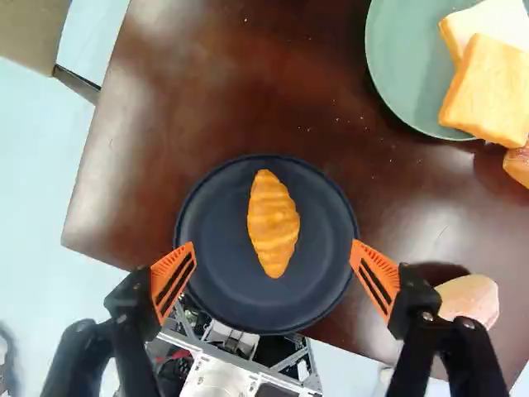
Question: How broad is the croissant?
Answer: 6.6 centimetres

Question: Can you tell how far the pale roll is from the camera?
Answer: 23.9 centimetres

Question: Could you tell me how far apart the pale roll and the croissant really are?
Answer: 26.5 centimetres

Question: Estimate how far the green plate at 405,74 lies from the dark round plate at 219,285 in the physical scene.
Answer: 38.8 centimetres

